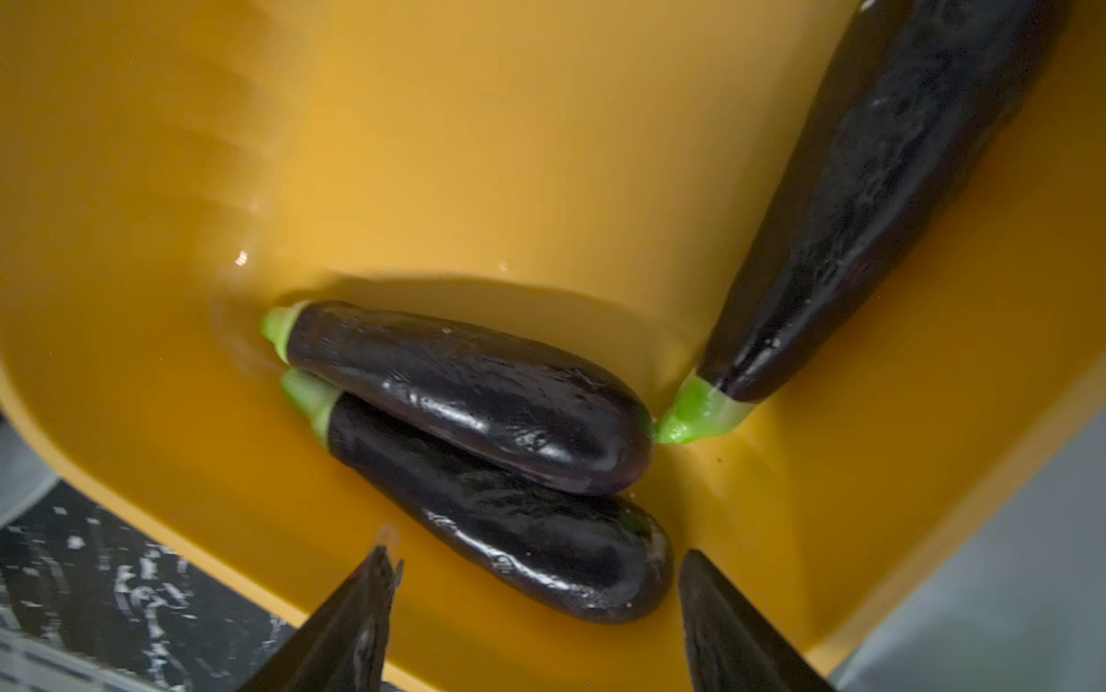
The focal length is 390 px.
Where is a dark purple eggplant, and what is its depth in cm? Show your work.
Pixel: (581, 551)
Edge pixels: (328, 450), (669, 586)
Size in pixels = √((669 - 328)² + (586 - 450)²) = 367 px
Actual size ≈ 12.6 cm
Distance from the camera = focal length × actual size / size in pixels = 390 × 12.6 / 367 = 13.4 cm
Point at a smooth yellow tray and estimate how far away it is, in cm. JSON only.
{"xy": [516, 166], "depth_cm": 14.2}
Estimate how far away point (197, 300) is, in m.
0.150
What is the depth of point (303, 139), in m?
0.149
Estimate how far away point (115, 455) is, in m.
0.117
